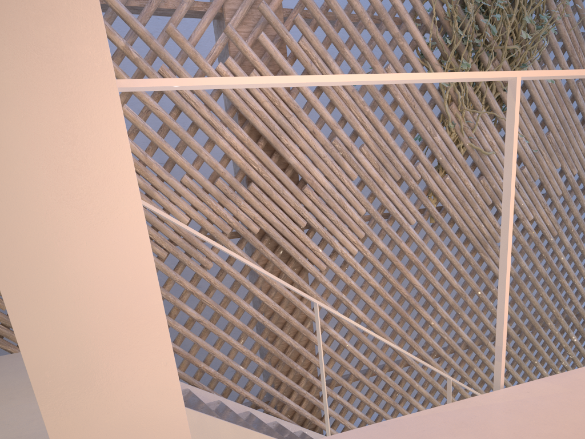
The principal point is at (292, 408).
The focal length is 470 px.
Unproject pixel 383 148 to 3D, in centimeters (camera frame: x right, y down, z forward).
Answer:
(41, -116, 209)

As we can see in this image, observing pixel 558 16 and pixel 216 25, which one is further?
pixel 558 16

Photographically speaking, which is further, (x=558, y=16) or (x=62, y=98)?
(x=558, y=16)

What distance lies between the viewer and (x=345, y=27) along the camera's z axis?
188 centimetres

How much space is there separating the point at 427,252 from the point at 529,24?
1166mm

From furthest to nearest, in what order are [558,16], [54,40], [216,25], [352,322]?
[558,16] > [216,25] > [352,322] > [54,40]

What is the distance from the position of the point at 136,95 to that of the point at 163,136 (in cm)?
15

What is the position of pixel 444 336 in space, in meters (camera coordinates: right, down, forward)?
(0.84, -0.40, 2.58)

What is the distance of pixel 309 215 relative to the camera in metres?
2.02

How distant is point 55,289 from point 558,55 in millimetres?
3013

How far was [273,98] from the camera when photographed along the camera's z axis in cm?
182

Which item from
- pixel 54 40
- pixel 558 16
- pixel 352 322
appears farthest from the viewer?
pixel 558 16

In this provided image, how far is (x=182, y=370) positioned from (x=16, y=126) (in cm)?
162

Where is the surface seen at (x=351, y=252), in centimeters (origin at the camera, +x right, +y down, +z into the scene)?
(27, -72, 217)

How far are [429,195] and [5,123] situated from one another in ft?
7.42

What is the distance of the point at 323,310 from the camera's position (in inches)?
151

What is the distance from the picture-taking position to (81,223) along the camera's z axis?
0.46 metres

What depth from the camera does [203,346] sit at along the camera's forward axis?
1.97 m

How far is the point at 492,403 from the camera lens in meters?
0.79

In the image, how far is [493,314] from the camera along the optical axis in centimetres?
272

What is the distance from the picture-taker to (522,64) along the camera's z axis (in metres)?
2.27

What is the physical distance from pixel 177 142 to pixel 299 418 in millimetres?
2081

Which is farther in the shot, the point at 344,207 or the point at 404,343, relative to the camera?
the point at 404,343
